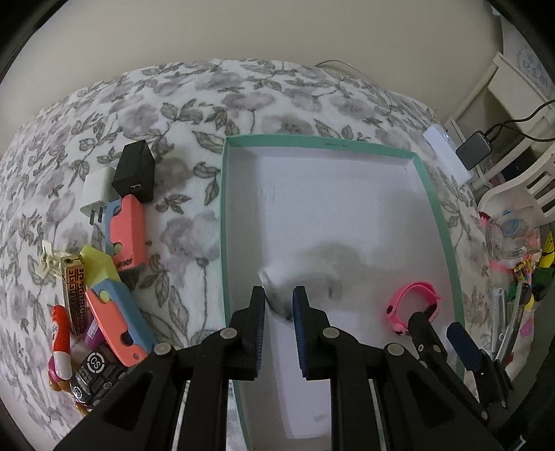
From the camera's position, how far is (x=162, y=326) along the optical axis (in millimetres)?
144

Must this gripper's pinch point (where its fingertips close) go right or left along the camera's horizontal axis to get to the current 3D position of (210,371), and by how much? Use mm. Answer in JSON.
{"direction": "left", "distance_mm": 21}

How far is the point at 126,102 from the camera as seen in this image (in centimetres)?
22.1

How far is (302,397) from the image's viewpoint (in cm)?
13.6

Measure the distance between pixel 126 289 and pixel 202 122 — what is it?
0.644 ft

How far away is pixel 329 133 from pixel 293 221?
0.132 meters

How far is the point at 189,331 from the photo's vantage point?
0.146m

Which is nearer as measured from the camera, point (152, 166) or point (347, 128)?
point (152, 166)

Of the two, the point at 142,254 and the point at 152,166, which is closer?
the point at 142,254

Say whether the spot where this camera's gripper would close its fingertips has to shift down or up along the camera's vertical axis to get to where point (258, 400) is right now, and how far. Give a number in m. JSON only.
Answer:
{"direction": "down", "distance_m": 0.092}

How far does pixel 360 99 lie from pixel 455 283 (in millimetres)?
299

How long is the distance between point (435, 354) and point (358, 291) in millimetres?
90

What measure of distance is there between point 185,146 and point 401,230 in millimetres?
248

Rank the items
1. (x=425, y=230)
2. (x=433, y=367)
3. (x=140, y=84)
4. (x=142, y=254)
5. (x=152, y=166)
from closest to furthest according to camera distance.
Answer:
(x=433, y=367) < (x=142, y=254) < (x=152, y=166) < (x=425, y=230) < (x=140, y=84)

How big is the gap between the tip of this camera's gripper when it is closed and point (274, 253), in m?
0.048

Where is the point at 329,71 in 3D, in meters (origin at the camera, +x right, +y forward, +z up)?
(0.097, 0.296, 0.309)

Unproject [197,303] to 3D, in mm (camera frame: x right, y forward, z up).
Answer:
(-62, 155, -51)

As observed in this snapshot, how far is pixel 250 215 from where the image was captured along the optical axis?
181 mm

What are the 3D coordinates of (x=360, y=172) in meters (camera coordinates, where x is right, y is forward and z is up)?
(0.092, 0.213, 0.072)

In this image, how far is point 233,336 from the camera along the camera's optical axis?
7.7cm

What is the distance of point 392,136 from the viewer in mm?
253

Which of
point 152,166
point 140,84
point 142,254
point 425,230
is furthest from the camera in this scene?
point 140,84

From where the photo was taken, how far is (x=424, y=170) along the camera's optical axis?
0.199m

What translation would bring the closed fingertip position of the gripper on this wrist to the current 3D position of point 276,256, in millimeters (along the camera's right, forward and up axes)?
(1, 42, 20)

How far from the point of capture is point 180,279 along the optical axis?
0.159 metres

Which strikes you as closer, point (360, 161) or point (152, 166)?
point (152, 166)

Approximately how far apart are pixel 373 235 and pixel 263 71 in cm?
29.9
